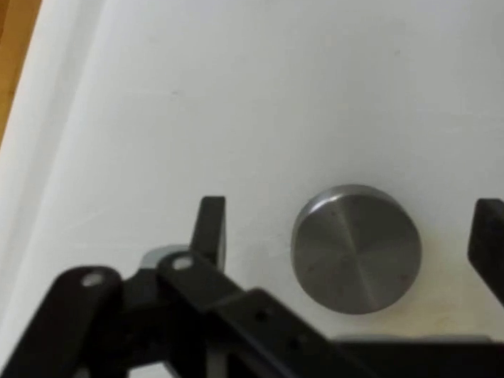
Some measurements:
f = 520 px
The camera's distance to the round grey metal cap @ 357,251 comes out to 179 millimeters.
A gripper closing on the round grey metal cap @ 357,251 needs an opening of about 44 millimeters.
